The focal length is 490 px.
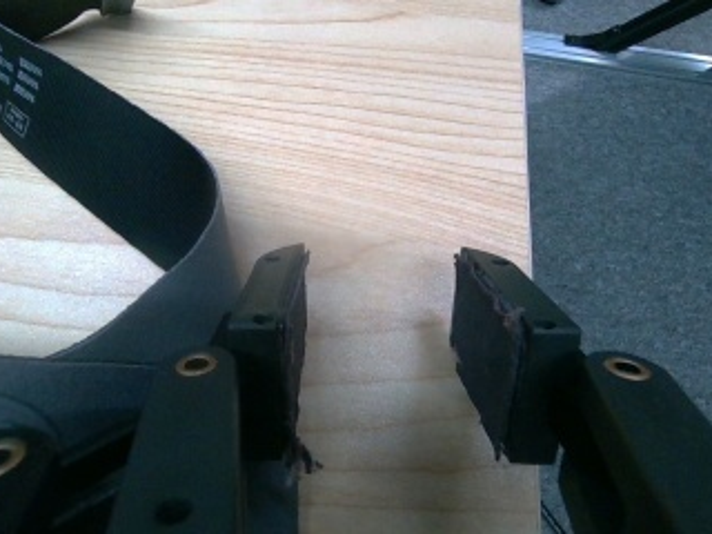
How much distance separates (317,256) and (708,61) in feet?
4.579

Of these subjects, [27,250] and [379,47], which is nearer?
[27,250]

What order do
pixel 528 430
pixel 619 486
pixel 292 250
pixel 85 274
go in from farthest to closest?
pixel 85 274 → pixel 292 250 → pixel 528 430 → pixel 619 486

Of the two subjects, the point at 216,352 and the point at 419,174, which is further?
the point at 419,174

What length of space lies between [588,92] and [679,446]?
1.185 meters

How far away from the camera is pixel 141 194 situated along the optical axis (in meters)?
0.121

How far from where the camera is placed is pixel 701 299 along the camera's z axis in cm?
83.1

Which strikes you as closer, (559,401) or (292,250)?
(559,401)

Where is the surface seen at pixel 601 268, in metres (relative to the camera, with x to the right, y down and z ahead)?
(0.421, 0.002, 0.848)

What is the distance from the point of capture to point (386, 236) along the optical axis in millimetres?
127

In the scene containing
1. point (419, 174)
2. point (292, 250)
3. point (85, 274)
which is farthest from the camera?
point (419, 174)

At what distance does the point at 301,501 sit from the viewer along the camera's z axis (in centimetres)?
9.5

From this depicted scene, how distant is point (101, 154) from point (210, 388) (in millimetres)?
90

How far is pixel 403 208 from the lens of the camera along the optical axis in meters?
0.132

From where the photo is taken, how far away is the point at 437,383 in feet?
0.357

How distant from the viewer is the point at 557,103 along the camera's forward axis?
3.428ft

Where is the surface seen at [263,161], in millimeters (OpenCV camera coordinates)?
(-26, -30, 136)

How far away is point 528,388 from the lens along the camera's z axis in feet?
0.237

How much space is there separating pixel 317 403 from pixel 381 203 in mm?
56

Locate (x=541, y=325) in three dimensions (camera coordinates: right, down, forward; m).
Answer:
(0.027, 0.008, 0.071)

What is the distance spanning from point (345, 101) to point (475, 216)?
5.5 centimetres

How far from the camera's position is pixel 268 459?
7.1cm

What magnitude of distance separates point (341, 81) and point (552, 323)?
11.2 centimetres
